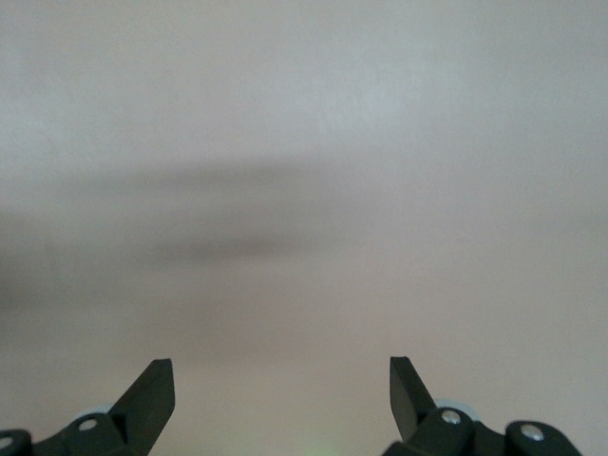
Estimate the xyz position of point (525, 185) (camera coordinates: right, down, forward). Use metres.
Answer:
(0.324, -0.065, 0.538)

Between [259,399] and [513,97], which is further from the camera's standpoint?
[259,399]

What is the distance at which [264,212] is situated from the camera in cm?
54.8

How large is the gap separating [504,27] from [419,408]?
0.541 m

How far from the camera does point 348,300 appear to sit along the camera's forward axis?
0.586 meters

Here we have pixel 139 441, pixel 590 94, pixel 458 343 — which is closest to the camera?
pixel 139 441

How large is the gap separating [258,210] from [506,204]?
1.214 feet

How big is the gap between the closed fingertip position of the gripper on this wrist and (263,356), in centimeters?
47.6

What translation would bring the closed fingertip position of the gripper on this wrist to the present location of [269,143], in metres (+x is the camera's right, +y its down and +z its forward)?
(-0.042, -0.181, 0.359)

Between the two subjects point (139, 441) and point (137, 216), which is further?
point (137, 216)

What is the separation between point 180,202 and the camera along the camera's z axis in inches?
21.42

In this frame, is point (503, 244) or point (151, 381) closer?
point (151, 381)

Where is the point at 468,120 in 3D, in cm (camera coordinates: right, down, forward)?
(22.8, -15.4, 51.4)

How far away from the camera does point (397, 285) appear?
580mm

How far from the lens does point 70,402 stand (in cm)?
62.2

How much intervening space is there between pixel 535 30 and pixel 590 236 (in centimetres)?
31.3

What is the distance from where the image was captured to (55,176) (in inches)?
20.96

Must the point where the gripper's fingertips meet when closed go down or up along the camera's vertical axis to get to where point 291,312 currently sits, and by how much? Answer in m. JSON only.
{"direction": "down", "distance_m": 0.073}

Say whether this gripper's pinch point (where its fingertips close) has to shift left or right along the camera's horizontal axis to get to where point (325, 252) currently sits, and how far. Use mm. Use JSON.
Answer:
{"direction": "right", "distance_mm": 40}

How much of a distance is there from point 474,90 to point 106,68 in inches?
19.84

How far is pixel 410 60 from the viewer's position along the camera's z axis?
0.493 metres

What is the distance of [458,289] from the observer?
1.908ft

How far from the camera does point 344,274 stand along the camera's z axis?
57.5 cm

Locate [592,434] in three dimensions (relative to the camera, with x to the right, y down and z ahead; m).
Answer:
(0.510, 0.366, 0.653)

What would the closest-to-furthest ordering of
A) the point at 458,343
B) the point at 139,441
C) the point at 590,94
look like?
the point at 139,441, the point at 590,94, the point at 458,343

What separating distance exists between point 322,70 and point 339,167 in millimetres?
133

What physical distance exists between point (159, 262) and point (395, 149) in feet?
1.295
